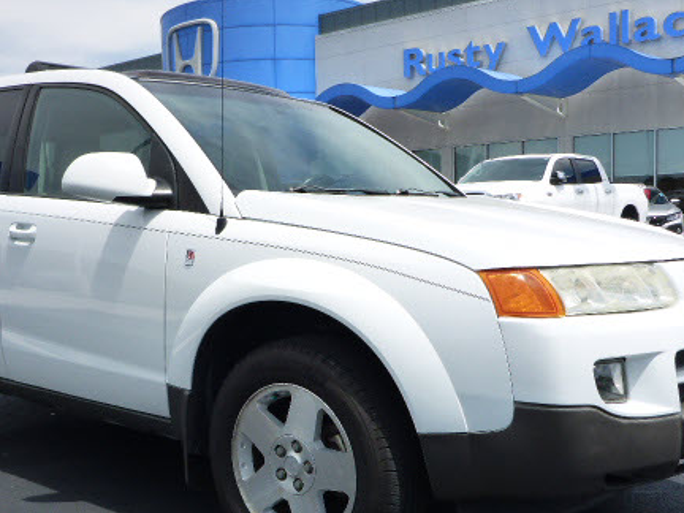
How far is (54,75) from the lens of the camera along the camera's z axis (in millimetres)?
4240

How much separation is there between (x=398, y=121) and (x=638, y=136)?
8.27m

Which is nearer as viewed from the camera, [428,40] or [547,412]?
[547,412]

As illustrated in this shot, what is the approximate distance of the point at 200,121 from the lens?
12.2 ft

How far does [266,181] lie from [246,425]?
941 millimetres

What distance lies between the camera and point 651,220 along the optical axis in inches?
916

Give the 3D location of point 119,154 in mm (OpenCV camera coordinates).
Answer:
(-801, -368, 3390)

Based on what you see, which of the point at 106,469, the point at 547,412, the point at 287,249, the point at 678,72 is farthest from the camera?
the point at 678,72

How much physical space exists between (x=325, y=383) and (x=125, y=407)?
105cm

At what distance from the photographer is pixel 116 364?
3.58m

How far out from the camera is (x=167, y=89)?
12.7 ft

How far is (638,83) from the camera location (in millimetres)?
26774

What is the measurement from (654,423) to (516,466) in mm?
408

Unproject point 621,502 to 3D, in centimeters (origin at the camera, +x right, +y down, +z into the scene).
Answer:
(115, 101, 392)

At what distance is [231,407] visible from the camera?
315 cm

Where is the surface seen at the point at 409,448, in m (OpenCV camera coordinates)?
(0.20, 0.58, 2.84)

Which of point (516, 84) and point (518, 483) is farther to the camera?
point (516, 84)

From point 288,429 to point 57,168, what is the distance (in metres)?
1.77

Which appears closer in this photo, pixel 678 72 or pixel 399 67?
pixel 678 72

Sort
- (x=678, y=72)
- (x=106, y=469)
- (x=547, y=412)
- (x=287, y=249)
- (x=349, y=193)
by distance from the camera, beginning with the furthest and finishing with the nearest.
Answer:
(x=678, y=72) > (x=106, y=469) > (x=349, y=193) > (x=287, y=249) > (x=547, y=412)

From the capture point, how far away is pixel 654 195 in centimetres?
2403

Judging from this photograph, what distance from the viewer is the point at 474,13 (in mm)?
29824

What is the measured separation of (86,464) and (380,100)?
2456 cm
